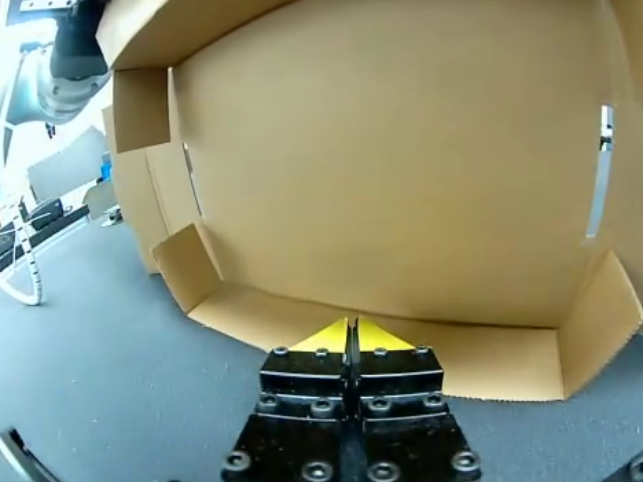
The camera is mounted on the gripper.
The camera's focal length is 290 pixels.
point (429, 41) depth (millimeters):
69
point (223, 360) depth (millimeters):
119
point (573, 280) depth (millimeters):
74
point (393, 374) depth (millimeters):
73
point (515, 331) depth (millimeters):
97
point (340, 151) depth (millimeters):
101
